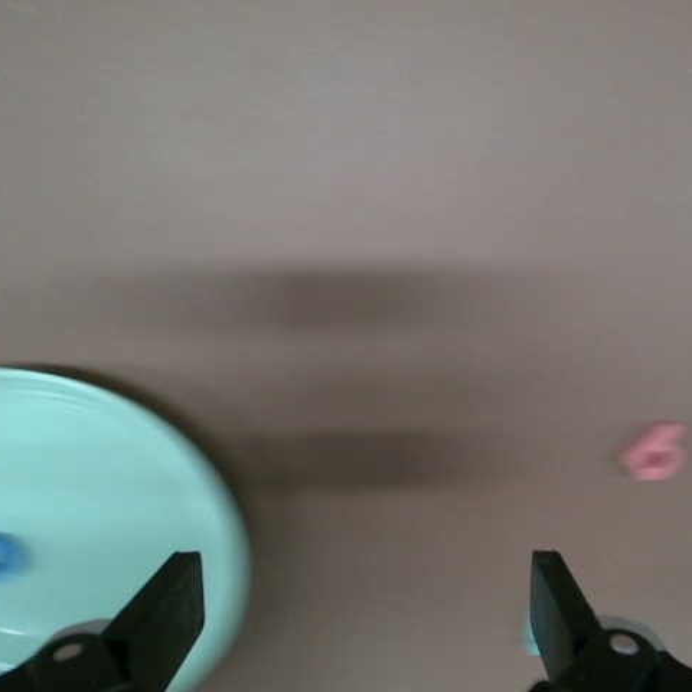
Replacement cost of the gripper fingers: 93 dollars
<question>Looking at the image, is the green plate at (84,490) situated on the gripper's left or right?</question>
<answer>Easy: left.</answer>
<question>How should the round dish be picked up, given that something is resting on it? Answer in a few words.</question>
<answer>Grip the rim, keep it level</answer>
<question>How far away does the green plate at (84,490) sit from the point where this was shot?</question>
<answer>27.6 centimeters, roughly.</answer>
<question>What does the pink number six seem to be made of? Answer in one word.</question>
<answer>Plastic</answer>
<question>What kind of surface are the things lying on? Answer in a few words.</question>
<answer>A plain, greyish-brown flat surface</answer>
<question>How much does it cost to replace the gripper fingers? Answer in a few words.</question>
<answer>93 dollars</answer>
